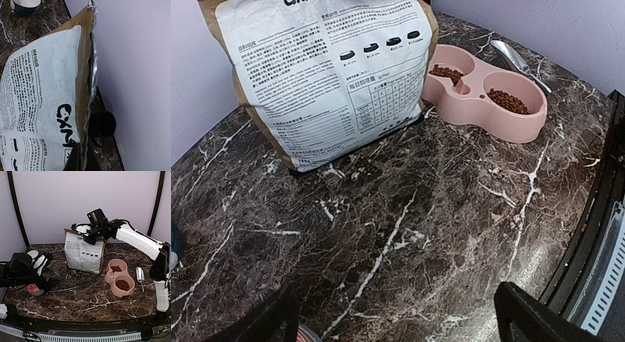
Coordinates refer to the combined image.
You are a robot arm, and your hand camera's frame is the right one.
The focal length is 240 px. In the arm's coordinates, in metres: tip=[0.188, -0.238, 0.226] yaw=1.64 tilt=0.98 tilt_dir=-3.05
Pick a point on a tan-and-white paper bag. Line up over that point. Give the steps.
Tan-and-white paper bag: pixel (323, 72)
Going straight down, the gripper lands at: (402, 307)
Offset right in the picture ≈ -0.080 m
Offset up in the picture ≈ 0.225 m
Picture right, in the arm's axes = (cos(yaw), sin(yaw)) = (cos(1.64), sin(1.64)) = (-0.069, 0.998)
Picture up, in the arm's axes = (-sin(yaw), cos(yaw)) = (-0.998, -0.069)
Move = offset right × picture right + offset up × picture up = -0.080 × (-0.069, 0.998) + 0.225 × (-0.998, -0.069) = (-0.219, -0.095) m
Target = tip + move = (0.188, -0.238) + (-0.219, -0.095) = (-0.031, -0.333) m
Length of the move = √((-0.219)² + (-0.095)²) = 0.239 m
Lined up before the move (within 0.02 m)? 0.239 ≥ 0.02, so no
